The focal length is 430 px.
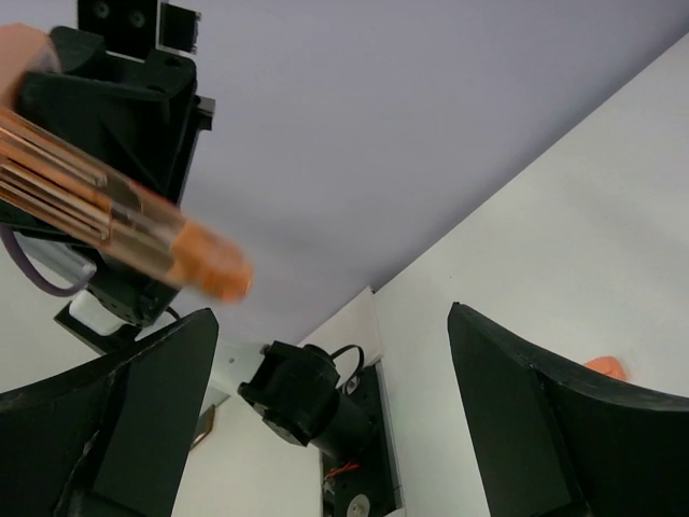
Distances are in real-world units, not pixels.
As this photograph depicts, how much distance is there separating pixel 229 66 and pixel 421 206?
0.34 m

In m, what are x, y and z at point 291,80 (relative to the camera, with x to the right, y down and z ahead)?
(-0.076, -0.247, 0.578)

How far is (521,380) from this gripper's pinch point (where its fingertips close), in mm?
74

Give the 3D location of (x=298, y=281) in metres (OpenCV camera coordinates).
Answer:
(-0.081, 0.034, 0.720)

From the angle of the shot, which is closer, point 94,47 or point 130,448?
point 130,448

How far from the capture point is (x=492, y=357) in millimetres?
106

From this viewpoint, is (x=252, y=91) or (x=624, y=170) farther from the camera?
(x=252, y=91)

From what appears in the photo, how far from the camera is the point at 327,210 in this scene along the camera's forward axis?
2.182 ft

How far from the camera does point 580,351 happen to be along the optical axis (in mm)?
349

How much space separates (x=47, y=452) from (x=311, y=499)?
1.571ft

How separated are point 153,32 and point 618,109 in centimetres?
54.4

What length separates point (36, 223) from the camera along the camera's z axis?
0.557ft

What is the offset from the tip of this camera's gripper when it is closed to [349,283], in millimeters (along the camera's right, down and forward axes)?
(10, 18, 576)

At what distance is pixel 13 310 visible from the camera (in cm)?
71.3

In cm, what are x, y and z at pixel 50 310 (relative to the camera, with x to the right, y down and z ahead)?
(-50.6, 8.4, 71.8)

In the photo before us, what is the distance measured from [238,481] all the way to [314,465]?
0.18 m

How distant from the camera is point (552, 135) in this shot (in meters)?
0.62

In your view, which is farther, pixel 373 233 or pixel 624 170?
pixel 373 233

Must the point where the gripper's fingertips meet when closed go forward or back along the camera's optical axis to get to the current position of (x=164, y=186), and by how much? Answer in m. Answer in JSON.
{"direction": "forward", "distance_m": 0.046}

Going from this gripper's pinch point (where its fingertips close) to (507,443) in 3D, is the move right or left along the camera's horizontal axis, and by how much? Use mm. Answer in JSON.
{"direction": "right", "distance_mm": 42}

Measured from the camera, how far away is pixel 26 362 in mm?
764

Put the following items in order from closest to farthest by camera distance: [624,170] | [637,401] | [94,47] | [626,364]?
[637,401]
[94,47]
[626,364]
[624,170]

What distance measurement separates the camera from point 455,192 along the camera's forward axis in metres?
0.66

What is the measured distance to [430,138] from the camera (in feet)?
2.03

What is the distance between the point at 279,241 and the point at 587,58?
515mm

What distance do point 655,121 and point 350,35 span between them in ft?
1.24

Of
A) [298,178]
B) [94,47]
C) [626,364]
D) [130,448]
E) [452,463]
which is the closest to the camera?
[130,448]
